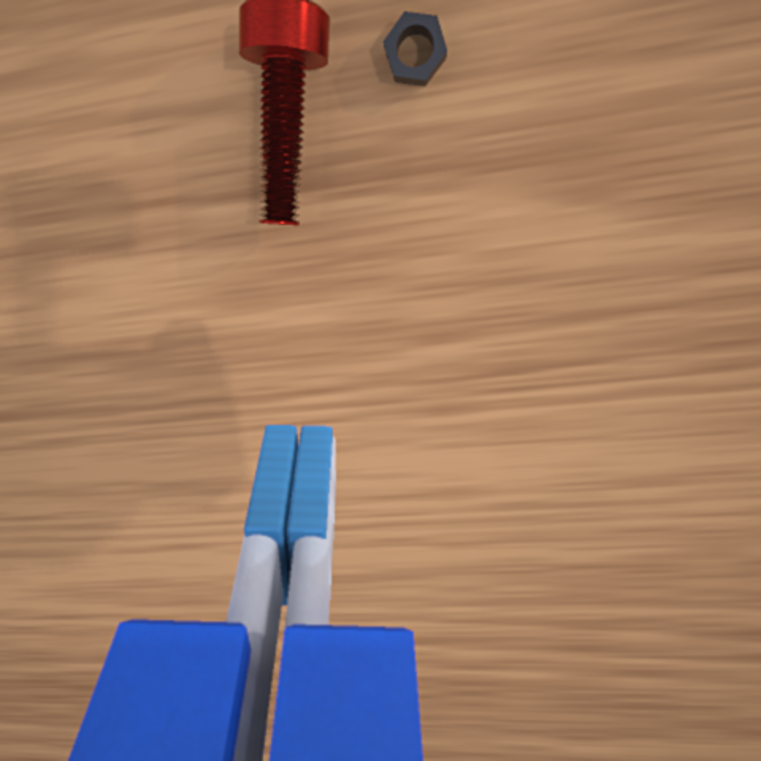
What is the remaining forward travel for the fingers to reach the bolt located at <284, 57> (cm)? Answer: 13 centimeters.
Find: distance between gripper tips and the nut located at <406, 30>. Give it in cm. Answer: 16 centimeters.
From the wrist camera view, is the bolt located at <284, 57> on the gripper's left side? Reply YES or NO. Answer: YES.
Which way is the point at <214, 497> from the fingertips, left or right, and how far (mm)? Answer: Left 57 millimeters.
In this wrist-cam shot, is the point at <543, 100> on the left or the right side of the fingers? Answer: Right.
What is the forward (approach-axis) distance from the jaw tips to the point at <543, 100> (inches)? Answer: 5 inches.
